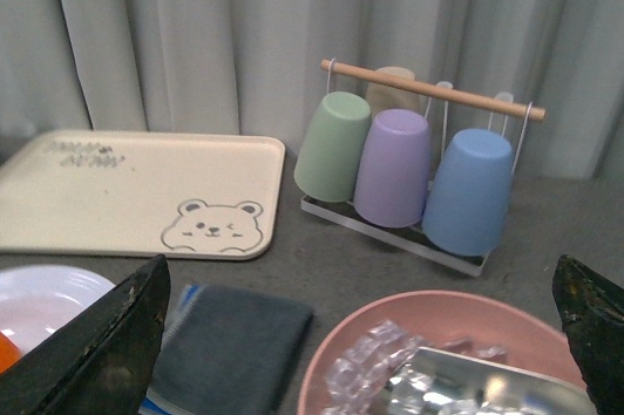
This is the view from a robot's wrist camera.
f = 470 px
Because of the plate at (x=27, y=303), which side of the frame is the safe lane, right or left? -> right
To put the pink bowl at (x=445, y=315) at the image centre by sliding the object itself, should it move left or right? -> left
Turn this picture through a full turn: is the plate at (x=27, y=303) then on the left or right of it? -> left
